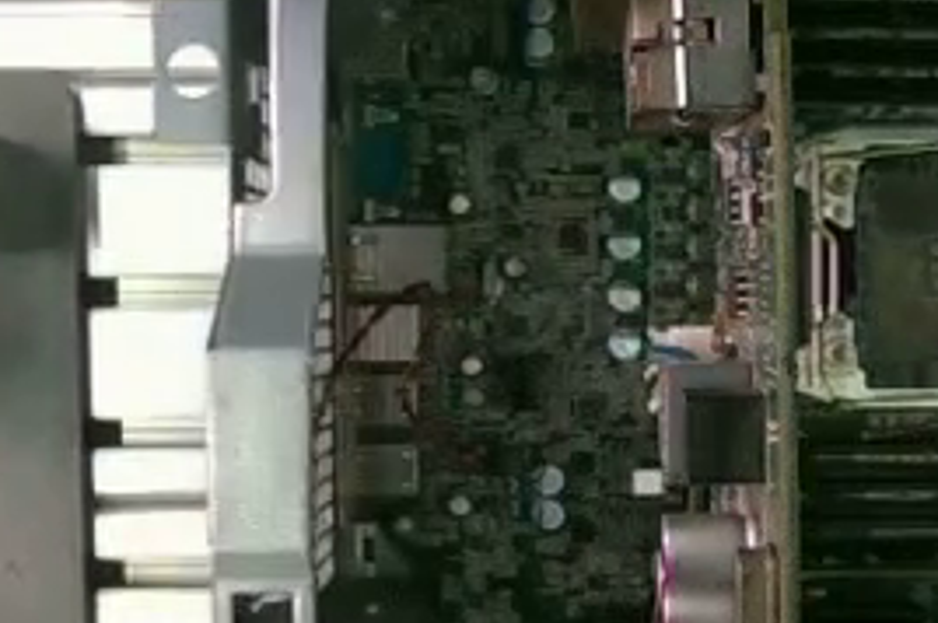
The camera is 39 cm above the tabletop.
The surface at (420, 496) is 2 cm above the tabletop.
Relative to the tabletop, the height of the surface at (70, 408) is 0 cm.
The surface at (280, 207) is 15 cm above the tabletop.
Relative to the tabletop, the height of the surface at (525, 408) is 2 cm.
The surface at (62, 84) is 0 cm above the tabletop.
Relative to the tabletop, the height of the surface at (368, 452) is 3 cm.
